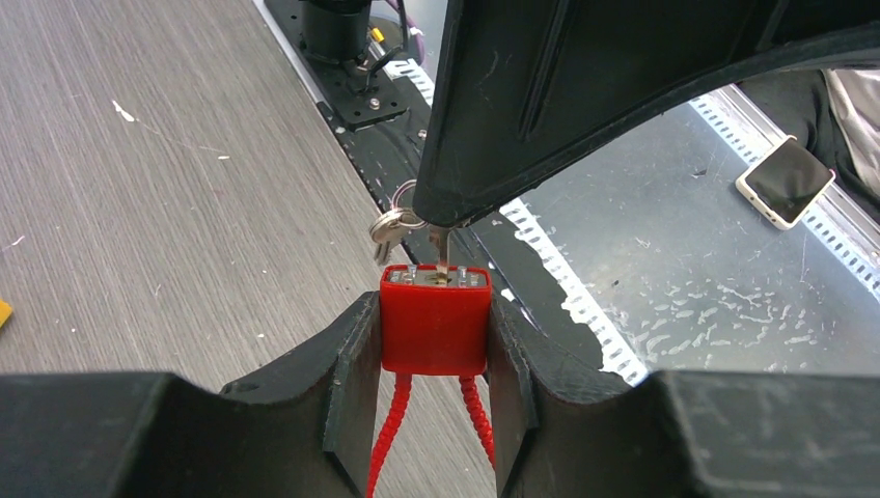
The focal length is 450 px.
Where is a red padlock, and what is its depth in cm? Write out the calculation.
Location: (432, 311)
Endpoints: (433, 375), (436, 274)
Size in pixels = sqrt((436 - 433)^2 + (375 - 274)^2) = 101 px
True size: about 3.1 cm
Depth = focal length * true size / size in pixels = 450 * 3.1 / 101 = 13.8 cm
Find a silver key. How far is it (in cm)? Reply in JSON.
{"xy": [392, 225], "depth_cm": 13.5}
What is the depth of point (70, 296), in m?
0.292
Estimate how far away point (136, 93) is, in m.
0.379
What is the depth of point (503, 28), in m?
0.100
